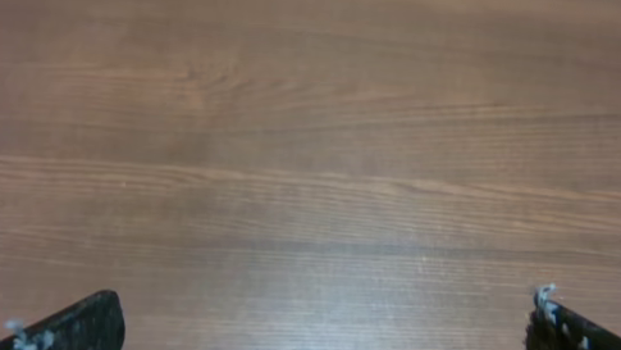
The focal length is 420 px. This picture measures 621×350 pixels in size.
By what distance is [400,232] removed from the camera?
14.87 inches

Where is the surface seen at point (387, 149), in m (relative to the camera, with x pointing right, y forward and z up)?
(0.080, 0.429, 0.027)

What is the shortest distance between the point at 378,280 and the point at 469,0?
46.4cm

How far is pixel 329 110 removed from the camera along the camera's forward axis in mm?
447

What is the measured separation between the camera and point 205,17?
50.5 centimetres

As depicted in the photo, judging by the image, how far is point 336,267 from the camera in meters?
0.352

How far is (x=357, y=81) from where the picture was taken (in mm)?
477

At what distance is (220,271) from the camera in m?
0.340

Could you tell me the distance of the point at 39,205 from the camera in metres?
0.351

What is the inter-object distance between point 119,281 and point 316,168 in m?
0.193

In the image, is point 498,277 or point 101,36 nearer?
point 498,277

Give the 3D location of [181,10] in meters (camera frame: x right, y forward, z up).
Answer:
(-0.155, 0.506, 0.198)

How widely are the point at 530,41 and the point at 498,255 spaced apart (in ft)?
1.152

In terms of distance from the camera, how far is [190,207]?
367 millimetres

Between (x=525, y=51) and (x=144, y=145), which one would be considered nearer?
(x=144, y=145)

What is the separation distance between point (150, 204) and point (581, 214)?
42.0 cm

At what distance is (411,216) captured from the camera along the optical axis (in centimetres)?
38.9

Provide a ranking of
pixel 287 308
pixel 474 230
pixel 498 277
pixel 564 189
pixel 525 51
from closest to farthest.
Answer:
pixel 287 308
pixel 498 277
pixel 474 230
pixel 564 189
pixel 525 51

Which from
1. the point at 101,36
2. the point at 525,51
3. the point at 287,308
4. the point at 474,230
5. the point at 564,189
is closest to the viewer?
the point at 287,308

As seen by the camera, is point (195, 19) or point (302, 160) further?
point (195, 19)

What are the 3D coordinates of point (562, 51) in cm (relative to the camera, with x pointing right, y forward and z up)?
(35.5, 56.2, 17.3)

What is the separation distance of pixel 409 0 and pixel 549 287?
0.419m

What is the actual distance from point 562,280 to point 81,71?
514 mm
